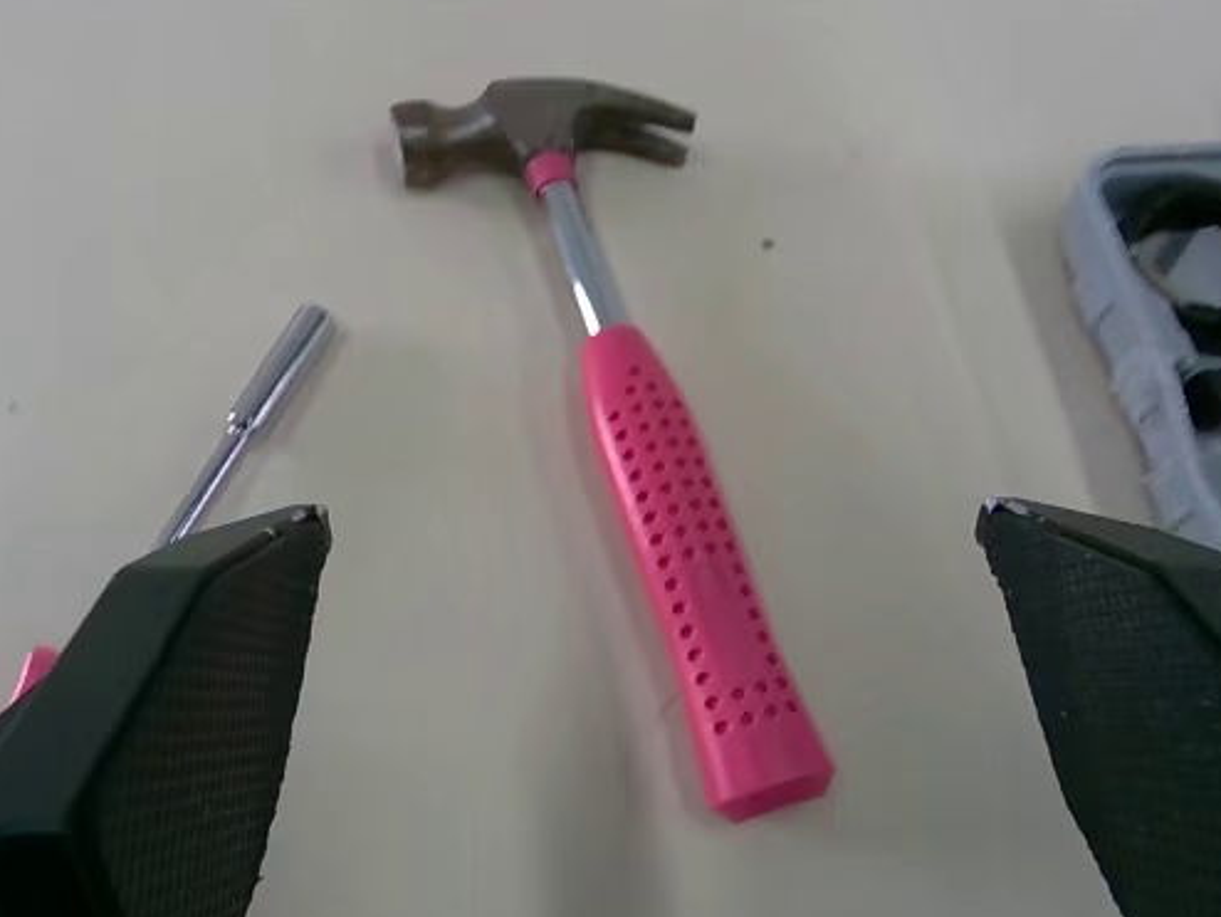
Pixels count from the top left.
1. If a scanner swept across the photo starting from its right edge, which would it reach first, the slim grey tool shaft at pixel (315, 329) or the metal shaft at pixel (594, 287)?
the metal shaft
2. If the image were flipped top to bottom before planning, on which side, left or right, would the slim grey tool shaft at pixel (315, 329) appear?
left
